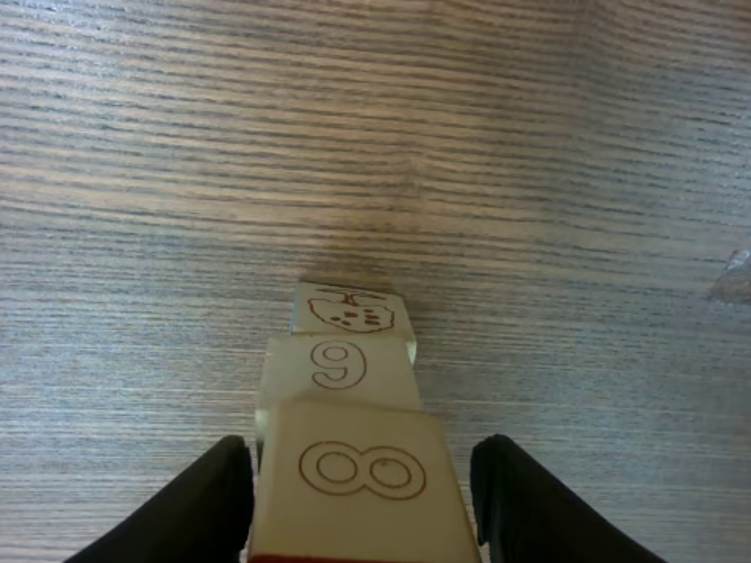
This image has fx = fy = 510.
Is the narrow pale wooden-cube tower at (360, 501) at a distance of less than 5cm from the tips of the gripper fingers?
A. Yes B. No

A. Yes

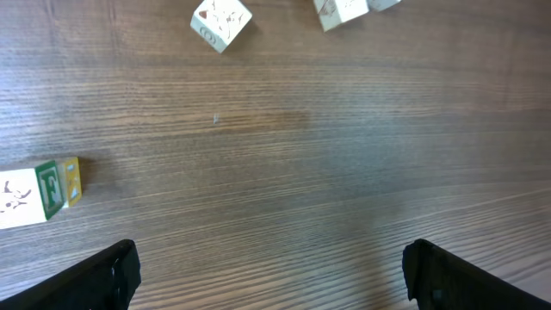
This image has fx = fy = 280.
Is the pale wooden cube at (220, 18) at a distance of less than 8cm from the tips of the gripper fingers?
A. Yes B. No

B. No

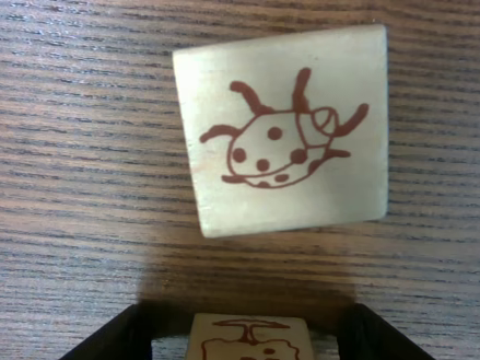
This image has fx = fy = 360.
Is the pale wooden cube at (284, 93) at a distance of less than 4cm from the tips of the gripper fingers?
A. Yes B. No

B. No

